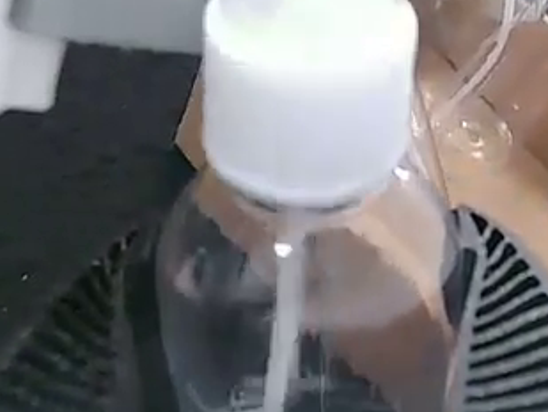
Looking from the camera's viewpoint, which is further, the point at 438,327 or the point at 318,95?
the point at 438,327

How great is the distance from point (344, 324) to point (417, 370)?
0.049 ft

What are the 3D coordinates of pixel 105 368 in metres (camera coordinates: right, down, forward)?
(-0.021, 0.020, 0.103)

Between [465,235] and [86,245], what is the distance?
15.8 centimetres

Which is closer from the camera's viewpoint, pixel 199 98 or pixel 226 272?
pixel 226 272

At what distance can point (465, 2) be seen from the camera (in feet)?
0.875

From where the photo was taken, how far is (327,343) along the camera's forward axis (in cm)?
11.1

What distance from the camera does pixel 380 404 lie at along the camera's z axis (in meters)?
0.117

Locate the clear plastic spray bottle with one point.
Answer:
(305,409)

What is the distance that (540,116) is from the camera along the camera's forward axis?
1.042 feet

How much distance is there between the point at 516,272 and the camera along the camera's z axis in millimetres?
111

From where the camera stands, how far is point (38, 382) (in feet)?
0.320

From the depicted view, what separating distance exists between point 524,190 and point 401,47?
0.260 m

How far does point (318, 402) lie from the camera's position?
0.376ft

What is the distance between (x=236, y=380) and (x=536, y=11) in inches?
7.55

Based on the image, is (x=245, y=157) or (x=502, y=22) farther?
(x=502, y=22)

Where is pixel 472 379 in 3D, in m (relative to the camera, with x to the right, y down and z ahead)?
(0.023, 0.020, 0.097)

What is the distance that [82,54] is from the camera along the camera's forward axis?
293mm
